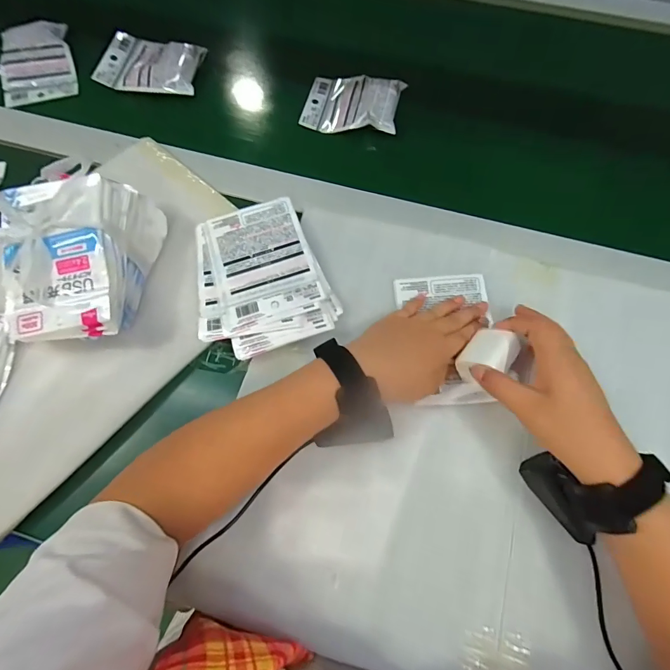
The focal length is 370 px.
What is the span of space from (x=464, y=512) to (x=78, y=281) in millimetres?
413

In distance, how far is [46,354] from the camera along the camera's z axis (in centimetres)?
37.4

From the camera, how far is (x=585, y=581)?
1.011 feet

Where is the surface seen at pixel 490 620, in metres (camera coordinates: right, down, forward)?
(0.127, 0.234, 0.302)

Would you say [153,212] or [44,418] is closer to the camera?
[44,418]

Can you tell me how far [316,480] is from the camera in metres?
0.339

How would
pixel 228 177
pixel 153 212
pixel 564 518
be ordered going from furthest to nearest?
pixel 228 177 > pixel 153 212 > pixel 564 518

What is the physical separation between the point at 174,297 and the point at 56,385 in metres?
0.141

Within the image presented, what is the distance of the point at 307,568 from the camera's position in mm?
314

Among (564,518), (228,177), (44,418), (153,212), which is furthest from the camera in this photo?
(228,177)

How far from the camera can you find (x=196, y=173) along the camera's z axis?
0.471 metres

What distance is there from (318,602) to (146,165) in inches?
19.52

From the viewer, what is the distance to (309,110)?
50.3 cm

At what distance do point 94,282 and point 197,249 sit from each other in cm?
10.4

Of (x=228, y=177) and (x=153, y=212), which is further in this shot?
(x=228, y=177)

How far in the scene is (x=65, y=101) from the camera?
534 millimetres

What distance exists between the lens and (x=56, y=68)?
1.745 ft

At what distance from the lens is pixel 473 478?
340mm

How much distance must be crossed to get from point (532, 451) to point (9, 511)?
473mm

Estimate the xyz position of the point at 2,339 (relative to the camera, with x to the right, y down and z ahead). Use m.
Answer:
(-0.330, 0.004, 0.367)

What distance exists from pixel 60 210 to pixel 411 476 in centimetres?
41.6

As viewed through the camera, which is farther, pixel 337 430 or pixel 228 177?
pixel 228 177

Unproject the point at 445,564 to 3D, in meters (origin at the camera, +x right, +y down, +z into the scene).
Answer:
(0.095, 0.198, 0.319)
